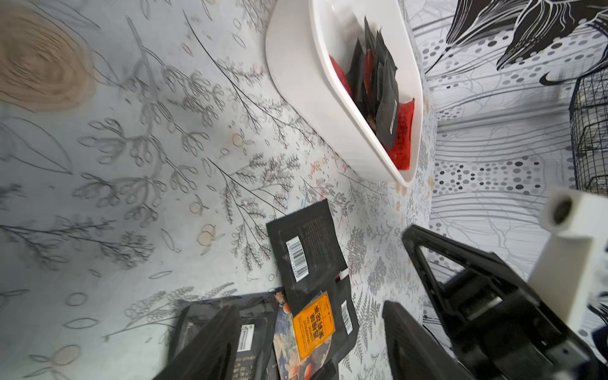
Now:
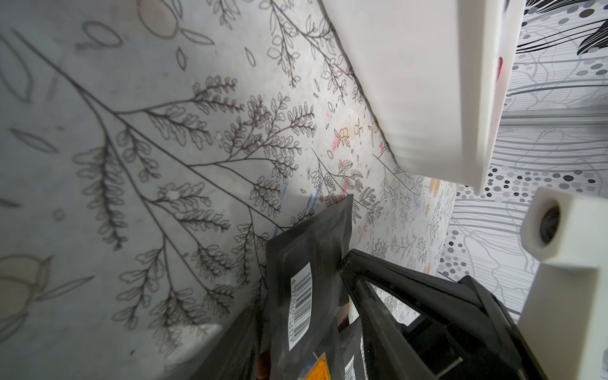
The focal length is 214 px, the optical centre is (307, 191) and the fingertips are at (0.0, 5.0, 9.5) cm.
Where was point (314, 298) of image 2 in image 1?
[307, 256]
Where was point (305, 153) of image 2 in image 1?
[296, 178]
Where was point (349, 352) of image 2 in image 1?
[342, 297]
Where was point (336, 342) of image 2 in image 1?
[334, 287]
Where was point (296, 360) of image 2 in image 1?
[305, 291]
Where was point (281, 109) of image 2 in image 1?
[282, 160]
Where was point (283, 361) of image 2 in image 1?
[295, 287]
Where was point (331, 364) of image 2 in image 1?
[331, 299]
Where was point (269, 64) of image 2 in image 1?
[274, 143]
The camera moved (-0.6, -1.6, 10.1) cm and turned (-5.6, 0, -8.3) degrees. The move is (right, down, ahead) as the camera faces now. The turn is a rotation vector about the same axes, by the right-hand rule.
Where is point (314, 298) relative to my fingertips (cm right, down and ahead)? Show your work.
Match in image 1: (307, 256)
Lens distortion: small
Without the rotation = (307, 256) rotated by (5.6, 0, 8.3) degrees = (299, 233)
Shift in y = 233 - 298 = -65 px
Pixels from centre = 233 - 191 = 42 px
Depth = (focal length · move down - pixels from centre · move ahead) / shift = (214 · (-1.6) - 42 · 10.1) / (-65) = (-342.4 - 424.2) / (-65) = -766.6 / (-65) = 11.8 cm
Right of the camera ≈ 0.4 cm
Down from the camera ≈ 5.5 cm
Offset = (right, down, depth) - fingertips = (0.4, 5.5, 11.8) - (0.0, 5.0, 9.5) = (0.4, 0.5, 2.3) cm
Between the fingers? no
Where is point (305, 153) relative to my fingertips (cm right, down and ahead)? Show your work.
Match in image 1: (296, 178)
Lens distortion: small
Without the rotation = (296, 178) rotated by (5.6, 0, 8.3) degrees = (299, 155)
Shift in x = 299 - 305 = -6 px, too small to triangulate
Estimated depth ≈ 10.7 cm
Right of the camera = (x - centre x) · depth / focal length = (305 - 307) · 10.7 / 214 = -0.1 cm
Down from the camera = (y - centre y) · depth / focal length = (153 - 191) · 10.7 / 214 = -1.9 cm
Offset = (right, down, depth) - fingertips = (-0.1, -1.9, 10.7) - (0.0, 5.0, 9.5) = (-0.1, -6.9, 1.2) cm
Between the fingers? no
